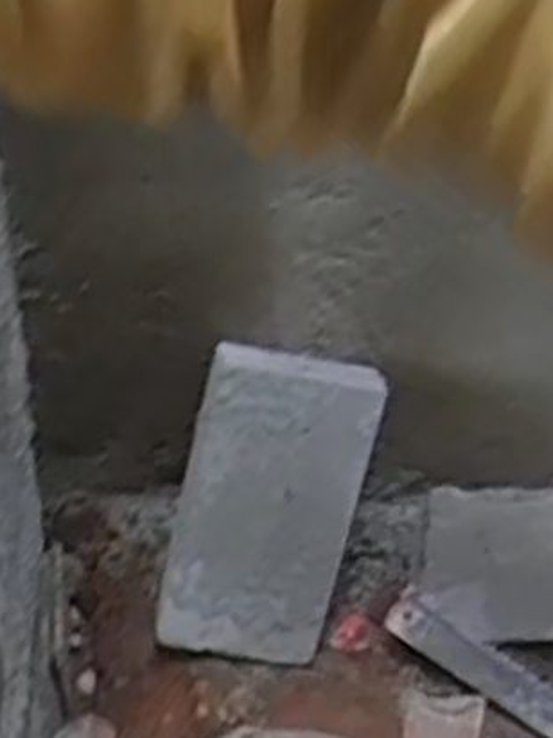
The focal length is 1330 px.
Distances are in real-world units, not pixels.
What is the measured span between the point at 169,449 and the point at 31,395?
19.0cm

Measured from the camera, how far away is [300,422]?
1.507 meters

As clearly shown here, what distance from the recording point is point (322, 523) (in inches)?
60.45

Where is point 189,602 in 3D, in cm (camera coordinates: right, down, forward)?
(-10.4, 27.9, 157.1)

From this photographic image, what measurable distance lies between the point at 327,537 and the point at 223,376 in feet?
0.733

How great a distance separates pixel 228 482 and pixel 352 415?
162 millimetres

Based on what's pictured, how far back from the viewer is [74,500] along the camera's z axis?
1685 millimetres

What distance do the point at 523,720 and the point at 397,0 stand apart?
146.8 centimetres

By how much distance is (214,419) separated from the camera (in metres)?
1.534

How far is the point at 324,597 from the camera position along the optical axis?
155.5 centimetres

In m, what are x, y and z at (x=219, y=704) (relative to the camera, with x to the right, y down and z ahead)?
(-0.068, 0.404, 1.571)

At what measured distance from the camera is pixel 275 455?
4.967 feet

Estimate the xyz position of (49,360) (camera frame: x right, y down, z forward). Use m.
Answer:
(-0.267, -0.009, 1.571)

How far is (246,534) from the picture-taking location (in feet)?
5.057

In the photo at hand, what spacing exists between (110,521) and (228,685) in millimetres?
270

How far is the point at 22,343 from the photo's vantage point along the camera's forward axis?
152.9 centimetres

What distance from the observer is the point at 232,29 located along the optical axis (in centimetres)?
19.9
